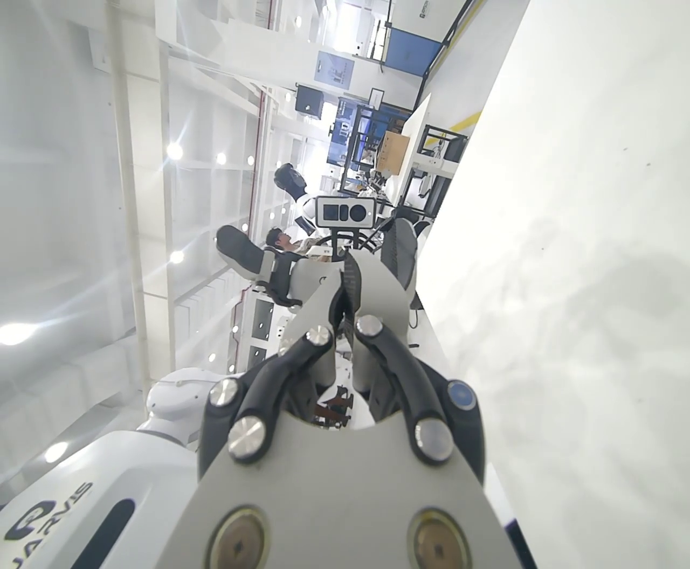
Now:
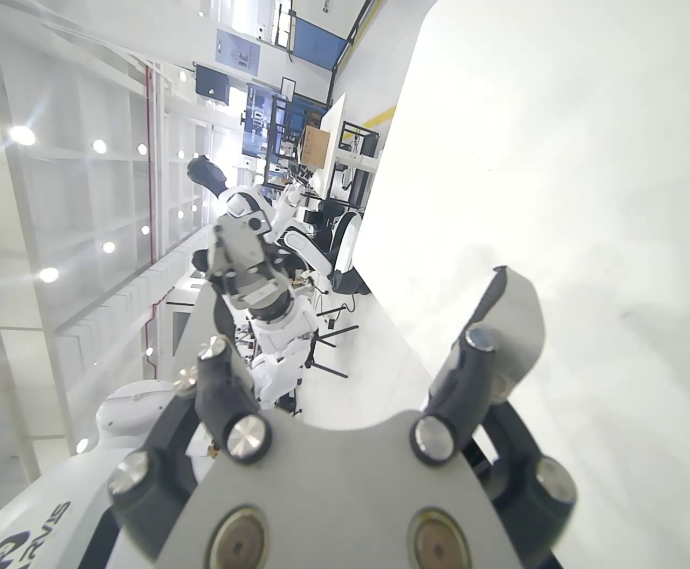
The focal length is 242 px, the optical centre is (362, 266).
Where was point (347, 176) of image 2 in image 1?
[426, 183]
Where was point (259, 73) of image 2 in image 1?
[350, 86]
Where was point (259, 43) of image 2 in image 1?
[354, 59]
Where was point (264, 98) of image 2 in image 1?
[352, 109]
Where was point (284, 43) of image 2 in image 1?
[379, 56]
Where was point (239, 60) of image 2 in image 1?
[334, 77]
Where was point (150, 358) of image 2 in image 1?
[235, 335]
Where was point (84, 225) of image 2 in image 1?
[204, 220]
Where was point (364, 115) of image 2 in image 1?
[453, 118]
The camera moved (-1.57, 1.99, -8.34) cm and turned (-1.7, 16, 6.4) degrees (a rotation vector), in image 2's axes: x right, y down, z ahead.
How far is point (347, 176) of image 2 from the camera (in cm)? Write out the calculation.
Match in image 1: (426, 183)
Lens distortion: small
Without the rotation = (426, 183) rotated by (1.7, -16, -6.4) degrees = (348, 175)
Disparity in x = 348 - 347 = 1 px, too small to triangulate
Depth by eye ≈ 272.5 cm
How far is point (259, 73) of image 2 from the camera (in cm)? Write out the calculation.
Match in image 1: (350, 86)
Lens distortion: small
Without the rotation = (350, 86) rotated by (1.7, -16, -6.4) degrees = (255, 68)
Disparity in y = 68 - 73 = -5 px, too small to triangulate
Depth by eye ≈ 385.0 cm
